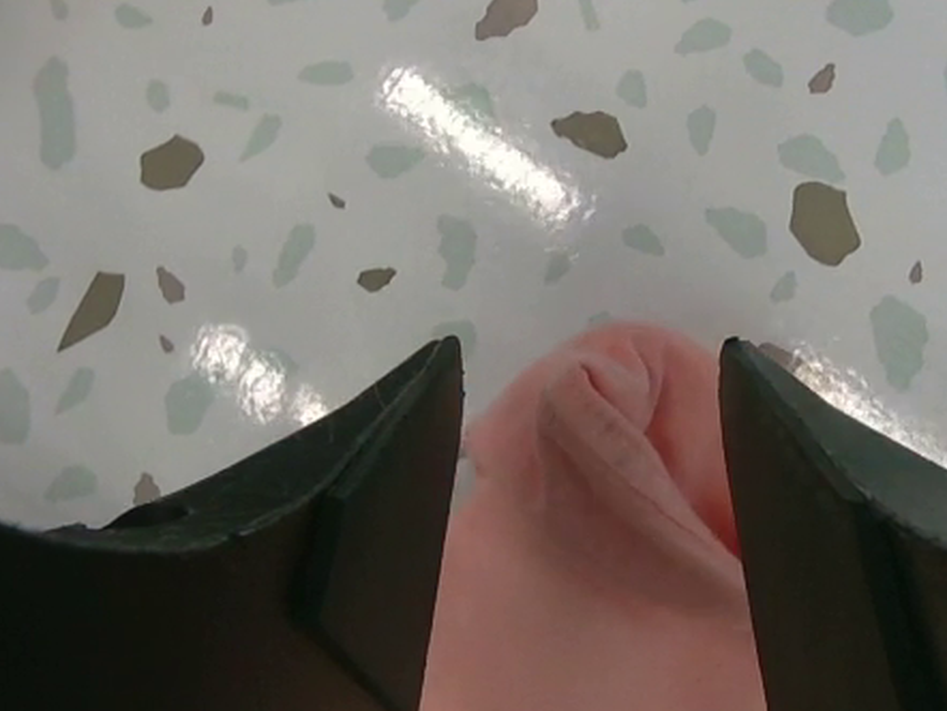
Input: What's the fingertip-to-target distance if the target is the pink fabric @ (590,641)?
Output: 3.2 inches
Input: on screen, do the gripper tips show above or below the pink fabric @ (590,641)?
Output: above
